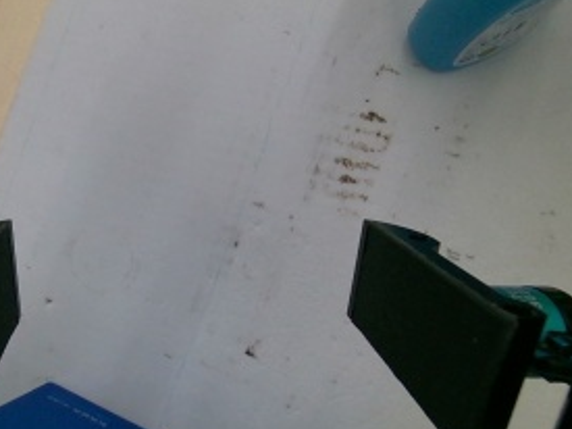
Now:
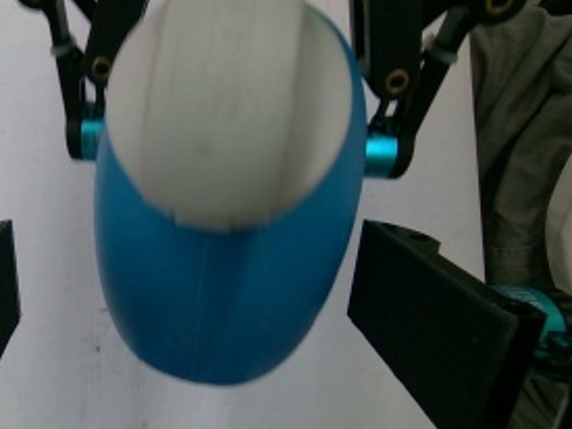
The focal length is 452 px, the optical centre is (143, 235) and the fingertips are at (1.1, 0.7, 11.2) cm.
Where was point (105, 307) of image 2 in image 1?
[260, 201]
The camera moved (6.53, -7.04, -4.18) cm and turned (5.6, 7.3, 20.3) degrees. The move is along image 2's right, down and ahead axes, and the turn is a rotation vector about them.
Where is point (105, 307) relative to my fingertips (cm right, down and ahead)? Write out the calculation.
Same point in image 1: (260, 201)
Lens distortion: small
Without the rotation = (260, 201) rotated by (-5.6, -7.3, -20.3) degrees = (190, 217)
Disparity in y = 217 − 307 = -90 px
Pixels from centre = 217 − 235 = -18 px
Depth = (focal length × move down − pixels from centre × move ahead) / disparity = (452 × (-7.04) − (-18) × (-4.18)) / (-90) = (-3182.08 − 75.24) / (-90) = -3257.32 / (-90) = 36.2 cm
Right of the camera = (x − centre x) × depth / focal length = (105 − 143) × 36.2 / 452 = -3.0 cm
Down from the camera = (y − centre y) × depth / focal length = (307 − 235) × 36.2 / 452 = 5.8 cm
From the fingertips = (right, down, depth) − fingertips = (-3.0, 5.8, 36.2) − (1.1, 0.7, 11.2) = (-4.1, 5.1, 25.0) cm
Between the fingers? no
